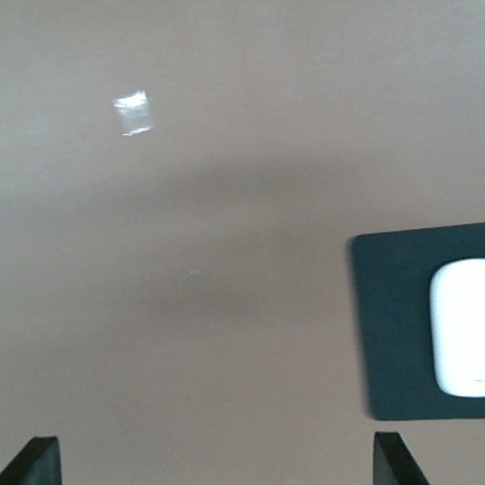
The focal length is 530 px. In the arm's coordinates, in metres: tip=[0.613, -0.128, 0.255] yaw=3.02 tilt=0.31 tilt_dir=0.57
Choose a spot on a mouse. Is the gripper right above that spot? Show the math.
Mouse: at (477, 295)
Spot straight below the gripper: (320, 230)
Offset right in the picture ~ 0.118 m
Offset up in the picture ~ -0.044 m
Picture right, in the arm's axes = (cos(yaw), sin(yaw)) = (cos(3.02), sin(3.02)) = (-0.993, 0.121)
Picture up, in the arm's axes = (-sin(yaw), cos(yaw)) = (-0.121, -0.993)
Move = offset right * picture right + offset up * picture up = 0.118 * (-0.993, 0.121) + (-0.044) * (-0.121, -0.993) = (-0.112, 0.058) m
Goal = tip + move = (0.613, -0.128) + (-0.112, 0.058) = (0.501, -0.070) m
Distance to move = sqrt((-0.112)**2 + 0.058**2) = 0.126 m
Lined up (within 0.02 m)? 0.126 >= 0.02, so no
